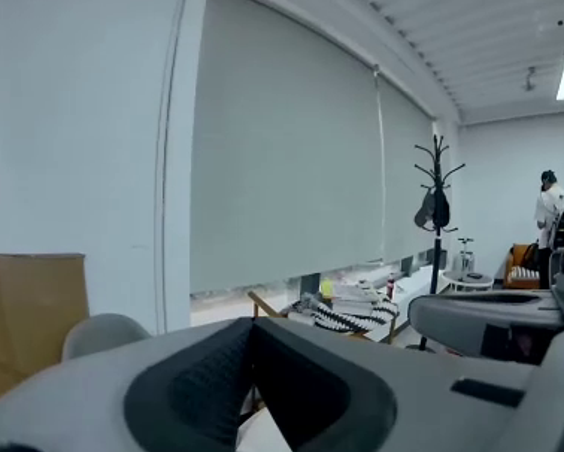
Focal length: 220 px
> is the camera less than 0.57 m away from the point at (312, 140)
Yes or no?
no
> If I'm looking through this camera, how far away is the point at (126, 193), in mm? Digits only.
643
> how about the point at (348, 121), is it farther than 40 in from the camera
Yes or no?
yes
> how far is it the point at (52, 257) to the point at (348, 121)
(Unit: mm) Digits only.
1895
